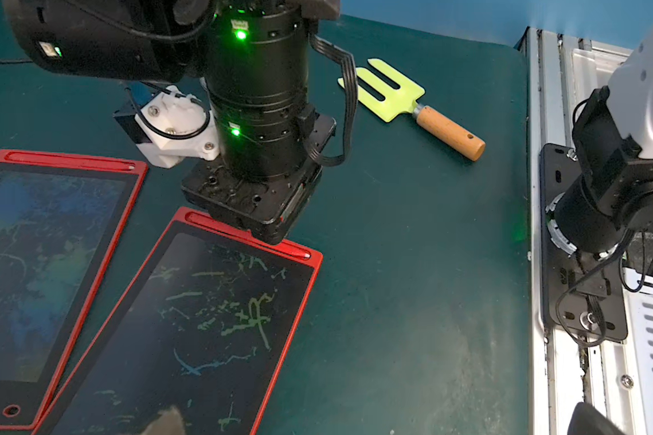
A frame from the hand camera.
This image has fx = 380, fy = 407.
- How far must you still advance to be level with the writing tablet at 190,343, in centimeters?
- The writing tablet at 190,343 is 15.6 centimeters ahead.
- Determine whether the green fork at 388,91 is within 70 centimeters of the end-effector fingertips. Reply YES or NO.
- YES
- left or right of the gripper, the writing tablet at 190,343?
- Going by the photo, left.
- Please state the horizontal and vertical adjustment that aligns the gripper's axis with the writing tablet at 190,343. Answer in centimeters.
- Go 14.3 centimeters left and 14.4 centimeters down.
